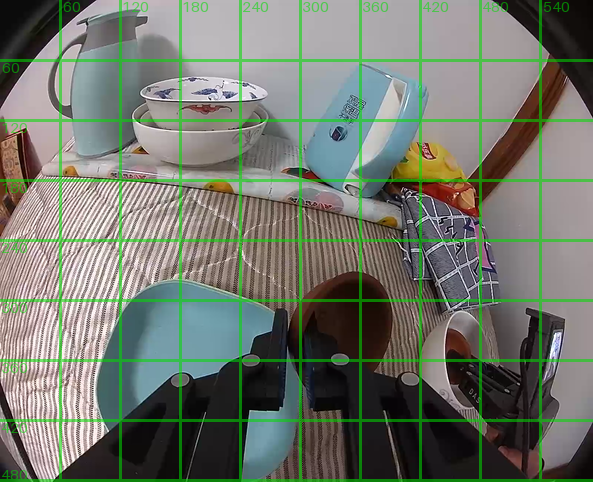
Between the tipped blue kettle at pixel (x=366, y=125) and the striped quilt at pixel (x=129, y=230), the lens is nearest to the striped quilt.
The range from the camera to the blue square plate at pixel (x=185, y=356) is 152 millimetres.
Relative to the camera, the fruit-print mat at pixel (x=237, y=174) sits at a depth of 264 millimetres.
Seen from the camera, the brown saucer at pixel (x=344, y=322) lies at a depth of 134 millimetres.
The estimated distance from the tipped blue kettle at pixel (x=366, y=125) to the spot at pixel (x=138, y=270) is 314 millimetres.
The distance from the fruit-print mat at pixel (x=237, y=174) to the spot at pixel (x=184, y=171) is 68 millimetres.
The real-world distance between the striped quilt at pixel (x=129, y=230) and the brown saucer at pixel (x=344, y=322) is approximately 231 millimetres.
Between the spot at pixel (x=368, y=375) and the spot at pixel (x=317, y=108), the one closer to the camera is the spot at pixel (x=368, y=375).
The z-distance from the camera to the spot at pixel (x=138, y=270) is 185 millimetres.
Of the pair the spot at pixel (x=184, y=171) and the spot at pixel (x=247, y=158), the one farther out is the spot at pixel (x=247, y=158).
